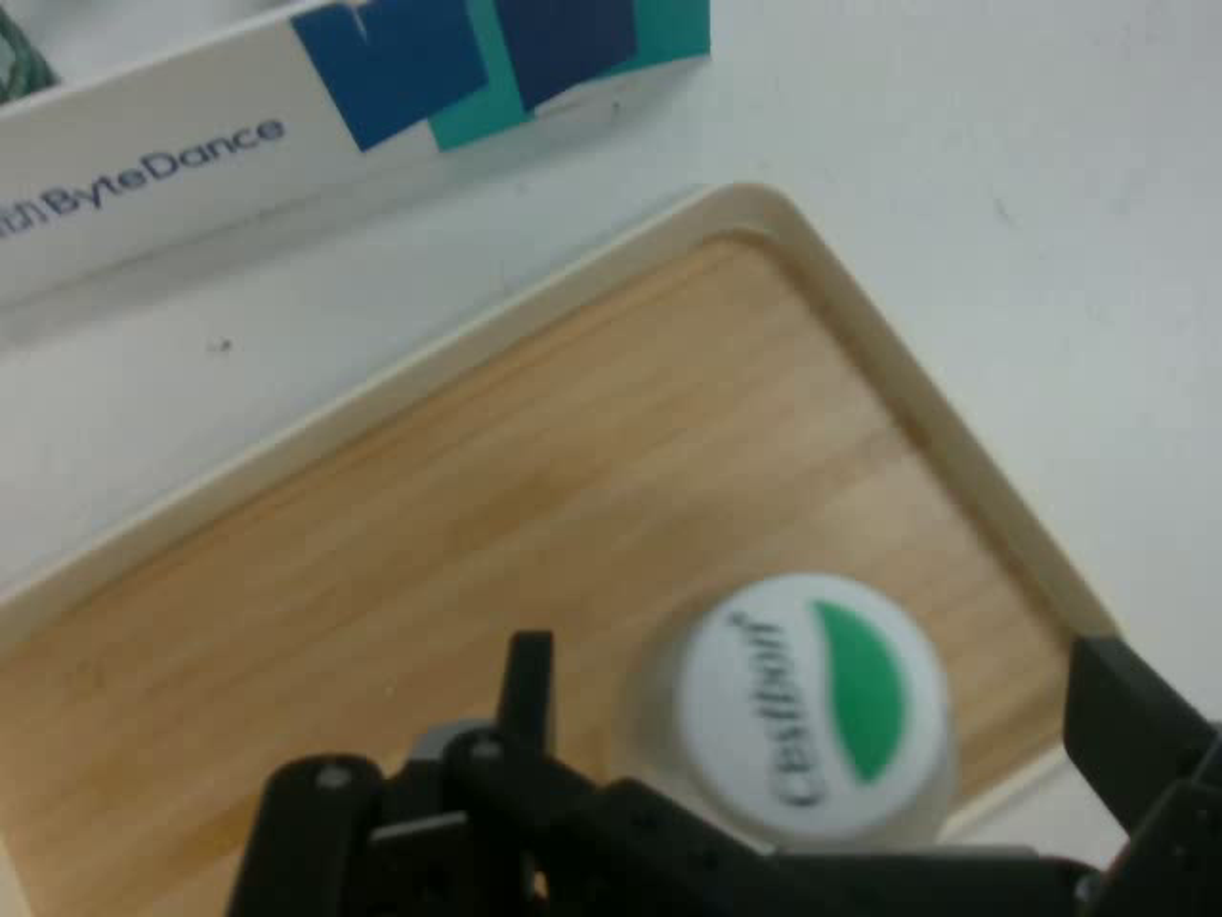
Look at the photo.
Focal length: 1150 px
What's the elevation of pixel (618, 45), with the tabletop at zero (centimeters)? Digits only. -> 2.2
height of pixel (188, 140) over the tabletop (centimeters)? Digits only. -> 4.5
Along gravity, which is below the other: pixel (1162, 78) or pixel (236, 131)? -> pixel (1162, 78)
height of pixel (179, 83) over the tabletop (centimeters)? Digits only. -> 6.7
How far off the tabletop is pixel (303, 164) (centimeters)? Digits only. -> 1.8
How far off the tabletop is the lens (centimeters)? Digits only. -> 33.2
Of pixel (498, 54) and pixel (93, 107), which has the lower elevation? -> pixel (498, 54)
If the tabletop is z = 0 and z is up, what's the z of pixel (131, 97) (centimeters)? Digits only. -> 6.8
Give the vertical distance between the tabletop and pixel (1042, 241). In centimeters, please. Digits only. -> 0.0
